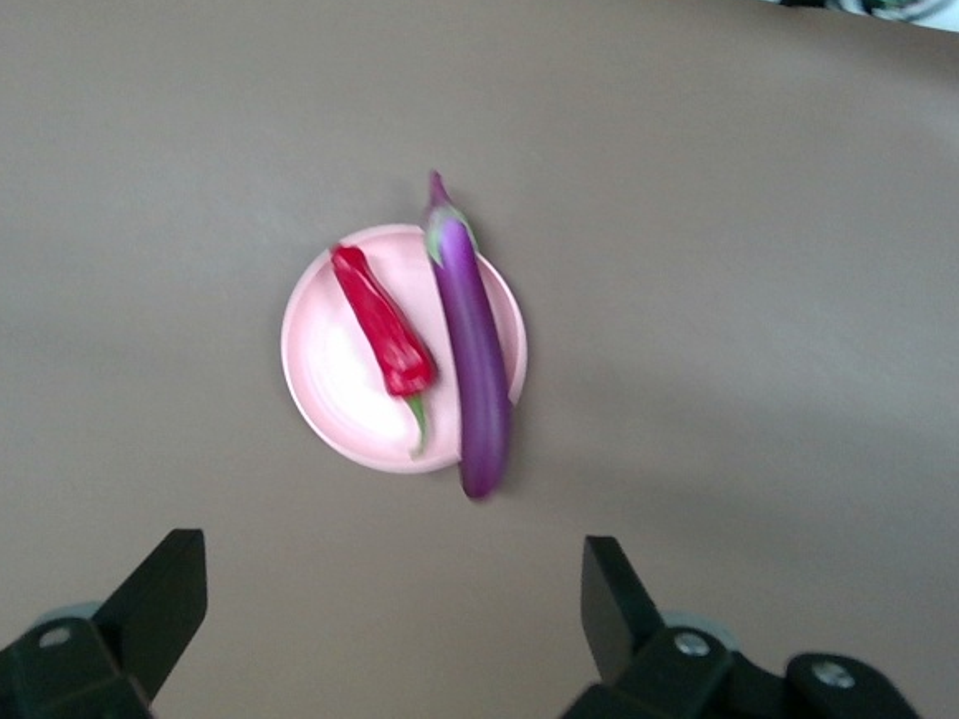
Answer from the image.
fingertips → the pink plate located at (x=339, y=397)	39.0 cm
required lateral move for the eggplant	Right
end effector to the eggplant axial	31.9 cm
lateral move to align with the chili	Left 3.4 cm
